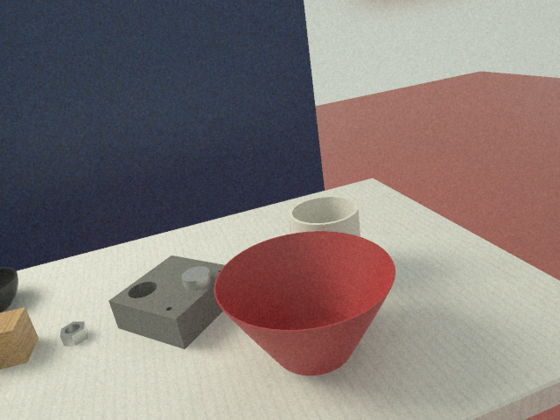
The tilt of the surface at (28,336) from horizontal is 90°.
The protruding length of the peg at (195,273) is 1.2cm.
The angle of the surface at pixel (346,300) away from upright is 28°.
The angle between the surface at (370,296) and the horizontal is 63°.
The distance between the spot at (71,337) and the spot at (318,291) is 27.6cm.
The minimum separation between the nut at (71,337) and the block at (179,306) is 3.4cm.
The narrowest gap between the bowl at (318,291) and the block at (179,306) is 5.9cm.
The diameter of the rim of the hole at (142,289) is 3.3cm.
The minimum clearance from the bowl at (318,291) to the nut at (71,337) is 19.1cm.
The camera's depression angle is 23°.
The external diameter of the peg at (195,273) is 3.1cm.
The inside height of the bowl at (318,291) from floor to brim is 8.3cm.
